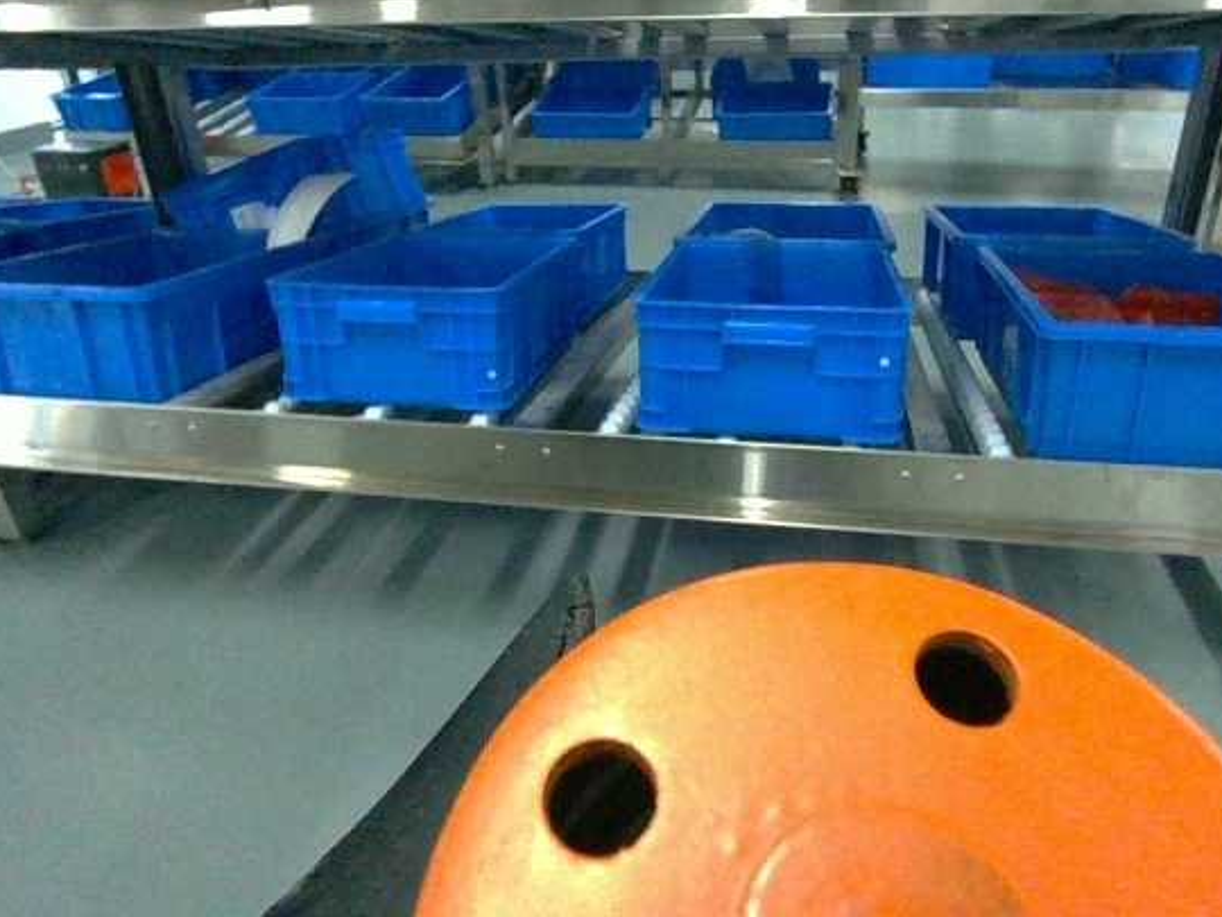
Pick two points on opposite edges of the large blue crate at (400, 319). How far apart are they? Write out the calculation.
Real span ≈ 46.2 cm
Edge pixels: (278, 315), (574, 325)
Apparent span = sqrt((574 - 278)^2 + (325 - 315)^2) = 296 px
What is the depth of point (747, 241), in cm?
146.2
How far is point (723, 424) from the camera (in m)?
1.109
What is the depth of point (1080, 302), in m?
1.281
